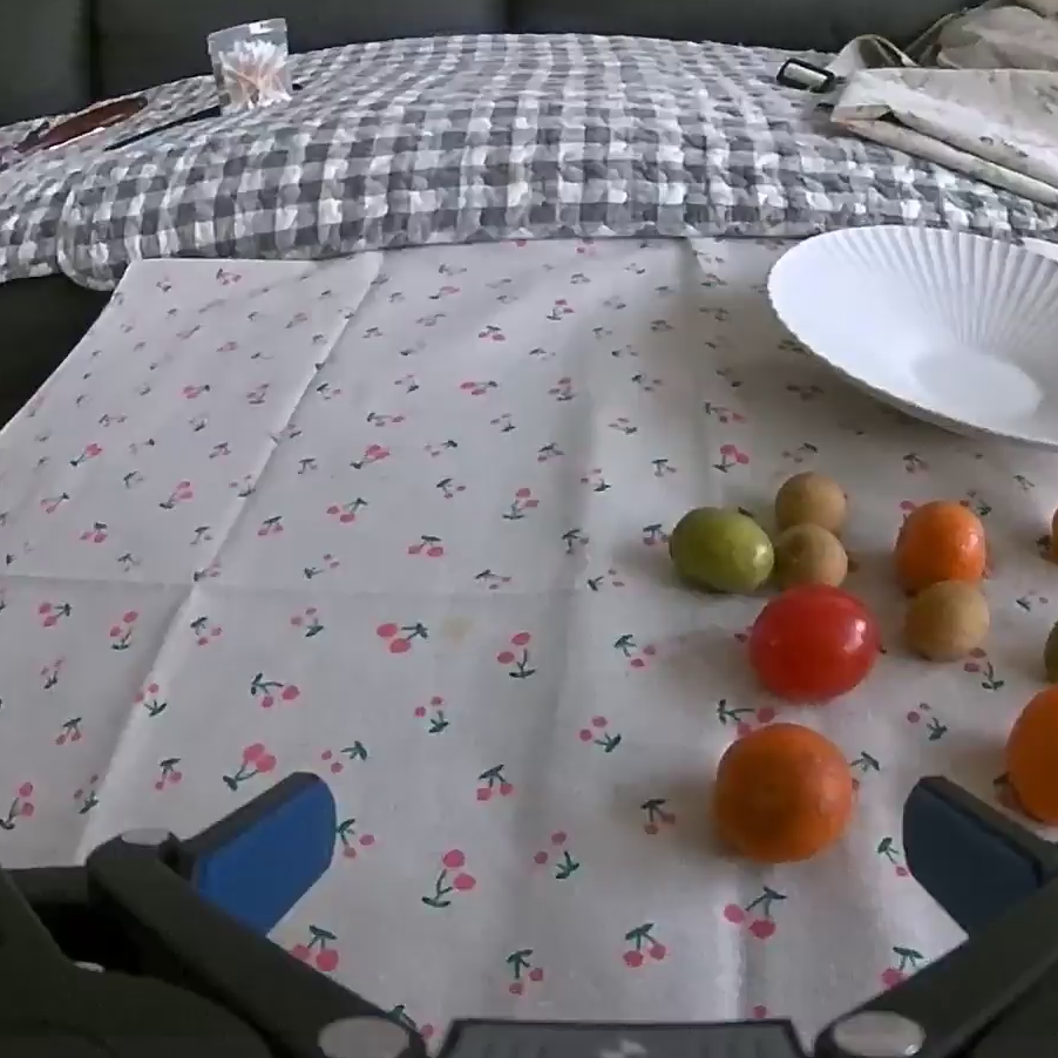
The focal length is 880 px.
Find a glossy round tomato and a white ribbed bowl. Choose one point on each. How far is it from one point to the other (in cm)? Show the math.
Glossy round tomato: at (816, 638), depth ≈ 24.8 cm
White ribbed bowl: at (979, 337), depth ≈ 41.1 cm
Offset across the image ≈ 19.0 cm
Depth offset = 41.1 − 24.8 = 16.3 cm
Total distance = √(offset across the image² + depth offset²) = √(19.0² + 16.3²) = 25.0 cm
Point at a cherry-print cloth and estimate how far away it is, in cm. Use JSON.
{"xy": [347, 522], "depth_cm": 32.6}
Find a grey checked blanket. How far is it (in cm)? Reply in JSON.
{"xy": [419, 141], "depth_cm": 50.7}
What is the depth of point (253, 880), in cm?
10.6
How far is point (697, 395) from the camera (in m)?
0.38
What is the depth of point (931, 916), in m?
0.20
